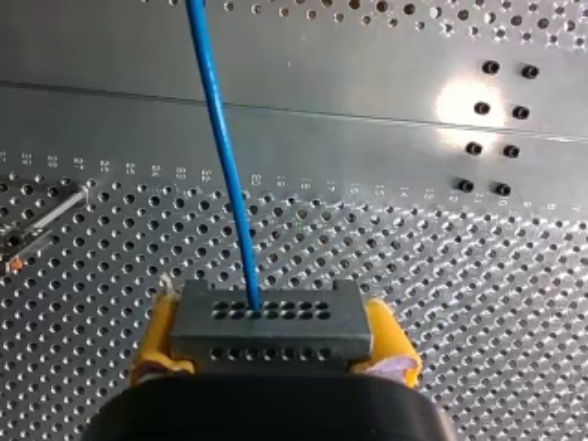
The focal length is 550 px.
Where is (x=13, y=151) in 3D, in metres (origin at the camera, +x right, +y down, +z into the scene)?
(-0.218, -0.054, 0.423)

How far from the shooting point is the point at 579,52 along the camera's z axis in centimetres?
43.0

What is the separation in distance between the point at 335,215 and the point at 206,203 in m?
0.106

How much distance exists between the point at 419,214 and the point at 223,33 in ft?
0.685

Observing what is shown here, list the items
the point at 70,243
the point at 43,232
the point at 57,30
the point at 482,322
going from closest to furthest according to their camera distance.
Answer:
the point at 43,232, the point at 57,30, the point at 70,243, the point at 482,322

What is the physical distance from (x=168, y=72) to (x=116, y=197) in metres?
0.107

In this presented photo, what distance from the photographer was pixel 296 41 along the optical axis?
0.414m

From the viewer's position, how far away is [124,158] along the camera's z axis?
0.430 metres

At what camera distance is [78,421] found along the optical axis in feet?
1.612

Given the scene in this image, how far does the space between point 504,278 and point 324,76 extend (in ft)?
0.747

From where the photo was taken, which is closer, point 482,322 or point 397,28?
point 397,28

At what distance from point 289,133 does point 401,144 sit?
0.088 meters

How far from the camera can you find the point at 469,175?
45.1 centimetres

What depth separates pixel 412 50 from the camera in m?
0.421

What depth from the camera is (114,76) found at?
0.412m

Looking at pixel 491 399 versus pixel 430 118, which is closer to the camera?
pixel 430 118

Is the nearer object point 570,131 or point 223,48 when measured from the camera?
point 223,48

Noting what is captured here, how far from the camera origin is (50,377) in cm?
47.8

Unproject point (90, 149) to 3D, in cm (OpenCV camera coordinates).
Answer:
(-15.9, -5.5, 42.7)

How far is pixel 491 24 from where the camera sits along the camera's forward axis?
420mm

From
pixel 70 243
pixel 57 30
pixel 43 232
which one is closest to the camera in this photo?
pixel 43 232

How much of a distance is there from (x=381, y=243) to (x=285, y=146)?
0.374ft

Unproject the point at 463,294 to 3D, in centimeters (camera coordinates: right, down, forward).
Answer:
(14.5, 6.4, 48.0)
